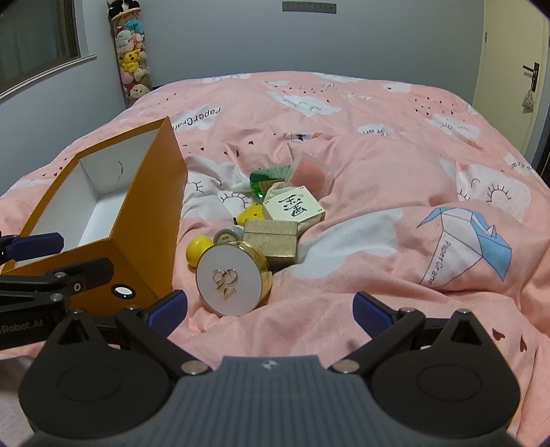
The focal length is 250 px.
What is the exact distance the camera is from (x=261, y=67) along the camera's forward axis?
71.09 inches

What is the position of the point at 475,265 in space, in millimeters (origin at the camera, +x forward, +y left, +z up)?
(184, -191, -34)

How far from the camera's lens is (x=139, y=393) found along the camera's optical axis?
4.3 centimetres

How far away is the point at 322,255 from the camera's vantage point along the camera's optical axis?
0.248m

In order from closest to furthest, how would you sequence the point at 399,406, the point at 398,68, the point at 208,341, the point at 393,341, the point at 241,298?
the point at 399,406 < the point at 393,341 < the point at 208,341 < the point at 241,298 < the point at 398,68

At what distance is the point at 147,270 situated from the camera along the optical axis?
0.763 ft

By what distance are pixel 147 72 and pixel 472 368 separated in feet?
7.860

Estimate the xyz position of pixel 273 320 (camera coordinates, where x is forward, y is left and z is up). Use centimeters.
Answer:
(19.8, -0.1, -7.3)

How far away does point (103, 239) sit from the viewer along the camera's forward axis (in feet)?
0.592

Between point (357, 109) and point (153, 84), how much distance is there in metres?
1.912

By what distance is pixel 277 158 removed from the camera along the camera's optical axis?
468 millimetres

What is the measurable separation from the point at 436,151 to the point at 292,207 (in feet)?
1.567

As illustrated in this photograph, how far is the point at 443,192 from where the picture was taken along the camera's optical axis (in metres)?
0.294

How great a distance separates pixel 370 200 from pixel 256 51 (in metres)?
1.992

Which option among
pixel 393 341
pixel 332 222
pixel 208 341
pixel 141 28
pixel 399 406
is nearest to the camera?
pixel 399 406

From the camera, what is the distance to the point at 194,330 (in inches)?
9.49

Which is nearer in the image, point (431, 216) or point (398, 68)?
point (431, 216)

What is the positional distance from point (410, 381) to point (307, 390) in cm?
2.5

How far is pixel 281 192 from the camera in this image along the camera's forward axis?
0.364m

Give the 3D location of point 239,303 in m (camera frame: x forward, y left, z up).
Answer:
(0.236, 0.031, -0.070)

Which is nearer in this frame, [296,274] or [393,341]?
[393,341]

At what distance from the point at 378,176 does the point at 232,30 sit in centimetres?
200.5

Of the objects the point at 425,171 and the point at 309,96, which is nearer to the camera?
the point at 425,171
